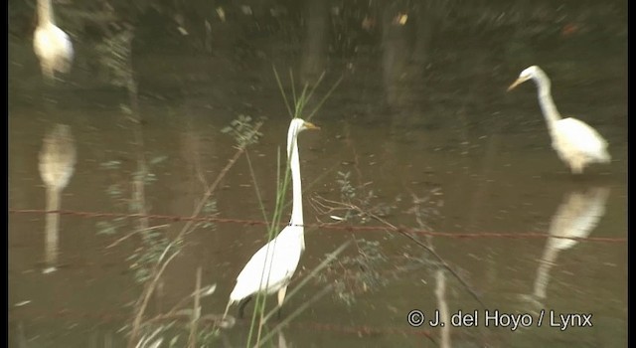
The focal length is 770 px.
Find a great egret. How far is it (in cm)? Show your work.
Location: (279, 248)
Edges: (241, 315), (311, 124)
Span in the image = sqrt((311 - 241)^2 + (315 - 124)^2) = 203 px
True span ≈ 86.0 cm
Depth = focal length * true span / span in the image = 770 * 86.0 / 203 = 326.2 cm
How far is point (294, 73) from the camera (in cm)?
417.1
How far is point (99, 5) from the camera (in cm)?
412.5
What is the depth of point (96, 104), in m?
4.099
